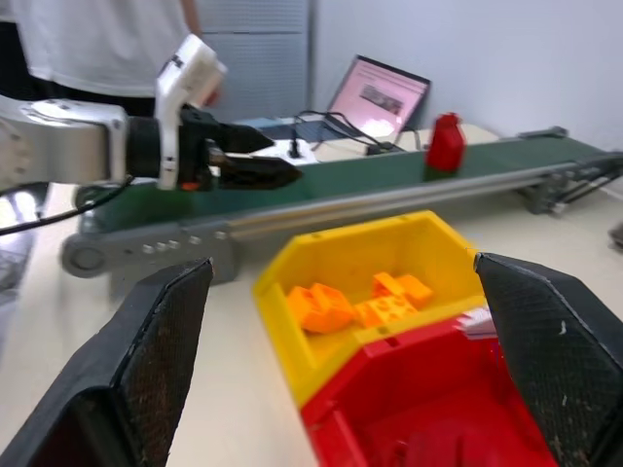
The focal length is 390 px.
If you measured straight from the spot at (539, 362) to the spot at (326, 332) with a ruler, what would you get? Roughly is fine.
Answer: 0.25 m
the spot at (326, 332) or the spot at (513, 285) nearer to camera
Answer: the spot at (513, 285)
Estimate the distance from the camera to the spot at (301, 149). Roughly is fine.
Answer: 0.61 m
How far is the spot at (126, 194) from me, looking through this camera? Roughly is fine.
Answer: 0.36 m
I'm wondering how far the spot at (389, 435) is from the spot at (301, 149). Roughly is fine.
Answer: 0.45 m
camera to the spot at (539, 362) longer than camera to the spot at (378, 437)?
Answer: no
